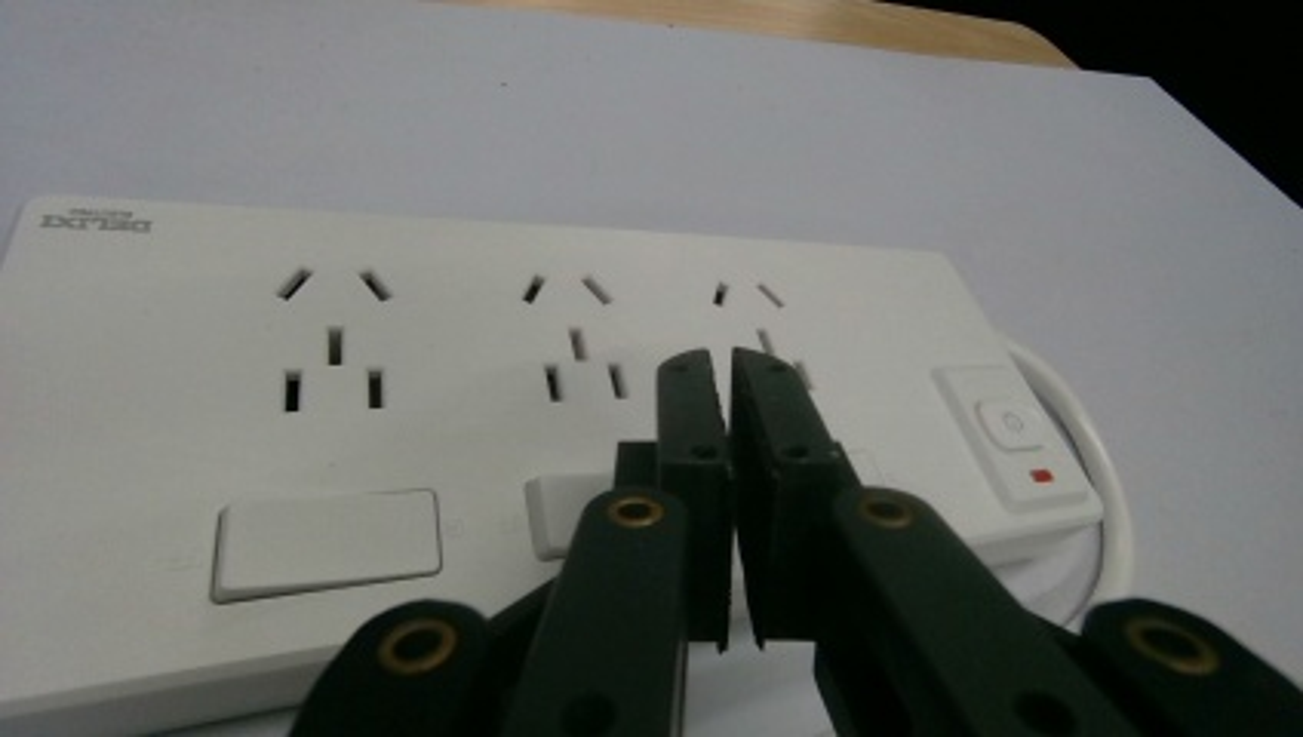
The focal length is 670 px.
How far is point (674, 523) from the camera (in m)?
0.07
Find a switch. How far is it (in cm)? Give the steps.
Pixel: (314, 545)
Endpoints: (319, 500), (328, 589)
Apparent span = √((328 − 319)² + (589 − 500)²) = 89 px
Physical span ≈ 1.3 cm
Depth = focal length × physical span ÷ apparent span = 670 × 1.3 ÷ 89 = 9.8 cm
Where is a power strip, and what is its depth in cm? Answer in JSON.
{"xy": [324, 397], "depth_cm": 11.0}
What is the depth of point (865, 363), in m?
0.16
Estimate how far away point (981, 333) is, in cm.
18.0
